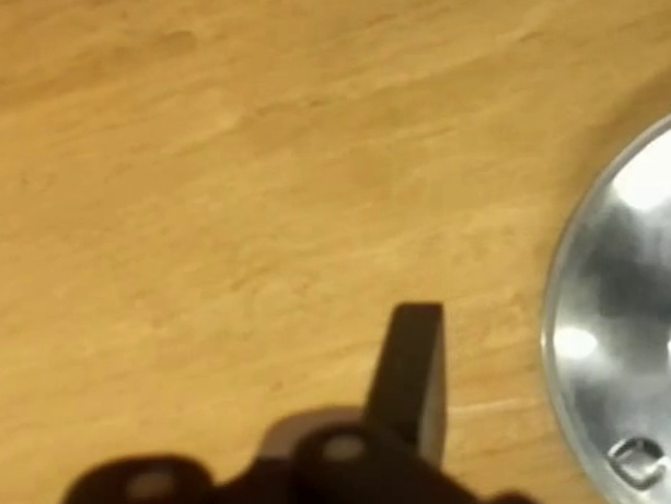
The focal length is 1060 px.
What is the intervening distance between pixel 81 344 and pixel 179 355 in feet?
0.069

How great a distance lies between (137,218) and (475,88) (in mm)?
73

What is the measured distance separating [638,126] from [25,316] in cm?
13.2

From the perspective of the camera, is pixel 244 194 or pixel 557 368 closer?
pixel 557 368

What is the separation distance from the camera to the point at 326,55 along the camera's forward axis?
0.202 m

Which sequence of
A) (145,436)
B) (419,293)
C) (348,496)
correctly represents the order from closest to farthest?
(348,496) → (419,293) → (145,436)

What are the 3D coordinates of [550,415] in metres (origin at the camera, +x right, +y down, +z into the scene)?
(0.042, 0.032, 0.205)

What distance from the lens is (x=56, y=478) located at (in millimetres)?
243

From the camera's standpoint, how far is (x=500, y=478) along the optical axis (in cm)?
21.2

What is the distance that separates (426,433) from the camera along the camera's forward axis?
12.8 cm

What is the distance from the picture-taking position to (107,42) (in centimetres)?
21.5

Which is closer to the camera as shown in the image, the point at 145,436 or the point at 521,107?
the point at 521,107

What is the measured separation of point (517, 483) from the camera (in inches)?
8.30

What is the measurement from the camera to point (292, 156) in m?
0.209

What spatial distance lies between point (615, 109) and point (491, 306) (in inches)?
1.78

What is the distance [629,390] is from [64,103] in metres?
0.123

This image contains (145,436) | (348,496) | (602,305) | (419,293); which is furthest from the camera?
(145,436)

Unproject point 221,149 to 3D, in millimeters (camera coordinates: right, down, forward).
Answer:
(-21, -20, 213)

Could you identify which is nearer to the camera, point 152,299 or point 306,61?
point 306,61

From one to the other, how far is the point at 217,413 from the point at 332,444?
0.115 m

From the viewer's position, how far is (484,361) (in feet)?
0.679

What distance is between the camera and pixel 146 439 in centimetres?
23.4

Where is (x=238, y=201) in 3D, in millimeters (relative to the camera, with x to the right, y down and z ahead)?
(-18, -10, 214)
